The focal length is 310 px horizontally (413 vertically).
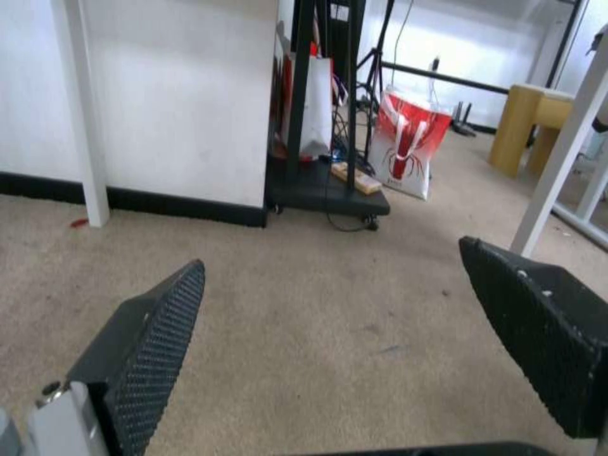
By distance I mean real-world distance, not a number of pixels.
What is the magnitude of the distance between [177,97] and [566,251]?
1.437 m

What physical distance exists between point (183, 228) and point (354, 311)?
491 mm

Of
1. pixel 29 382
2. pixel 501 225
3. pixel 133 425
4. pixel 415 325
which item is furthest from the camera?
pixel 501 225

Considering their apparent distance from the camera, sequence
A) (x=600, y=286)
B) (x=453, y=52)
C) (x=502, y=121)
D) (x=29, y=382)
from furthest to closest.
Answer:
(x=453, y=52), (x=502, y=121), (x=600, y=286), (x=29, y=382)

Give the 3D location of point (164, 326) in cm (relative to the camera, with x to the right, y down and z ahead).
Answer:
(-4.1, 2.0, 9.0)

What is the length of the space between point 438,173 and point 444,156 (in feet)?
1.307

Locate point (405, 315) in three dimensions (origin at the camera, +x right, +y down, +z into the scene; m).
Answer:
(0.245, 0.144, 0.739)

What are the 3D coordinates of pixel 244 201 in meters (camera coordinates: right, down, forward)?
(-0.172, -0.073, 0.895)

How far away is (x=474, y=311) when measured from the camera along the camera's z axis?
79.5 cm

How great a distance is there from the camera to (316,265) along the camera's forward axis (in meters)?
0.828

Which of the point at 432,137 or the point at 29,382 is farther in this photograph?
the point at 432,137

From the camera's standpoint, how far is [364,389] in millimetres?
561

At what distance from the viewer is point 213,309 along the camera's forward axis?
0.648 meters

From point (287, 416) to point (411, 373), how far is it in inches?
10.37

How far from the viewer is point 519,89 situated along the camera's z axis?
6.076ft

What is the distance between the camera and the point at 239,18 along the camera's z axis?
0.722m

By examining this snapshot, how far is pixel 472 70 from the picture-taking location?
280.9 centimetres

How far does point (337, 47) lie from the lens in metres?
2.529

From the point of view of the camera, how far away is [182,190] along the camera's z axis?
0.865 metres

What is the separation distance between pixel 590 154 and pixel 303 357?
298.2cm

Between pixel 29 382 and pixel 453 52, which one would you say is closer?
pixel 29 382

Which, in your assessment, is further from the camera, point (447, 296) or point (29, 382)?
point (447, 296)

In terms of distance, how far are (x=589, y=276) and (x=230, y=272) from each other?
1.210 meters
